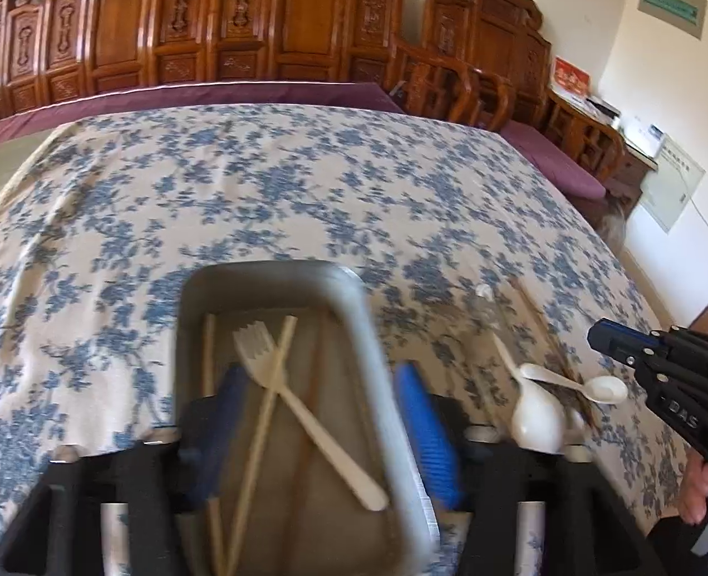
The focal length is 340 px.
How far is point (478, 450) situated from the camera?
0.079 metres

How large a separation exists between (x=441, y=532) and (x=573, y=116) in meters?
1.633

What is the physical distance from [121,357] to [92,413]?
50 mm

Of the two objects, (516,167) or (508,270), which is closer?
(508,270)

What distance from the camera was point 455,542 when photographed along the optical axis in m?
0.174

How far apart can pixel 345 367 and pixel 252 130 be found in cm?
41.0

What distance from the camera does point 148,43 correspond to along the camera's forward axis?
81.3cm

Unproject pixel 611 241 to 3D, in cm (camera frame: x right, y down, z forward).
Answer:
(140.3, -24.0, 145.6)

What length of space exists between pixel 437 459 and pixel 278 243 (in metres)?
0.272

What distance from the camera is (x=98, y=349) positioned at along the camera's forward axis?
206 millimetres

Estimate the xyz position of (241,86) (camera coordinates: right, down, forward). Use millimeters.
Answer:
(-358, -665, 942)

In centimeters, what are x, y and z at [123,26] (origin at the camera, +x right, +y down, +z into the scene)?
(-79.5, -94.1, 73.5)

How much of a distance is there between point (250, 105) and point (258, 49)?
0.665 metres

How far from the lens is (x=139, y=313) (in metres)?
0.237

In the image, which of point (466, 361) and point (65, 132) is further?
point (65, 132)

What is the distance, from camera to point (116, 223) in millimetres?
293

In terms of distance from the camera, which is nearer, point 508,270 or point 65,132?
point 508,270

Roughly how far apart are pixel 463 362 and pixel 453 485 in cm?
21.4

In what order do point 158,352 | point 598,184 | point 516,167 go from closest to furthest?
point 158,352, point 516,167, point 598,184

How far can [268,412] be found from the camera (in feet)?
0.689

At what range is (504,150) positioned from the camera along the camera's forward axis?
0.660 m

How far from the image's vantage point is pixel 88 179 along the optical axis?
1.093 ft

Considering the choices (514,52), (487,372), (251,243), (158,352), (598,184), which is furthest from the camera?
(514,52)
